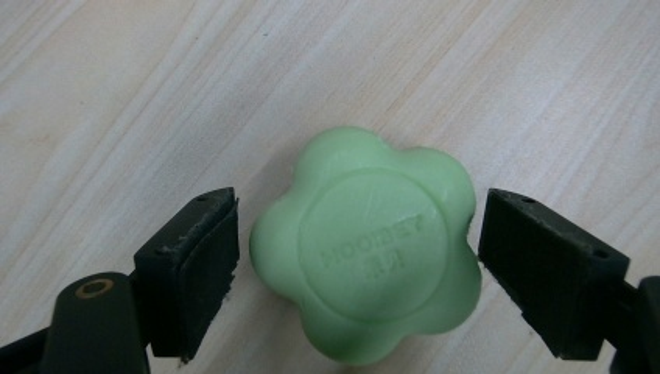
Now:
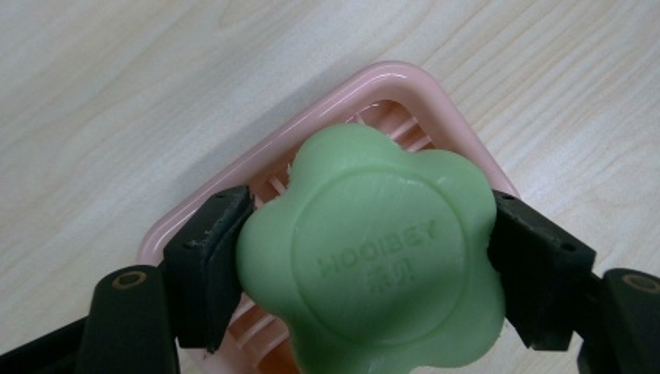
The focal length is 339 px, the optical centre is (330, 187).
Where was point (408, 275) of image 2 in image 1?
moved
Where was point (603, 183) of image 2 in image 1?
out of view
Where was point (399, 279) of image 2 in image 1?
moved
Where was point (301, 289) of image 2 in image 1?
moved
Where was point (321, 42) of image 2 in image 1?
out of view
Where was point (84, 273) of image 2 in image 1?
out of view
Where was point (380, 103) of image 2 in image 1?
out of view
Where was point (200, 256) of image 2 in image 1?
on the gripper
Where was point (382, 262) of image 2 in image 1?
moved
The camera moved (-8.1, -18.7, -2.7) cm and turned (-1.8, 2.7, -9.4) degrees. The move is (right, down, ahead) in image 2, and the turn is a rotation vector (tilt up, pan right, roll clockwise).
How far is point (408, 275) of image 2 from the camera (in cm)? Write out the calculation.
Match in image 1: it moved, so can't triangulate
Depth ≈ 7.4 cm
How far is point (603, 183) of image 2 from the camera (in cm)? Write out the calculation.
Match in image 1: out of view, so can't triangulate
Depth ≈ 15.3 cm
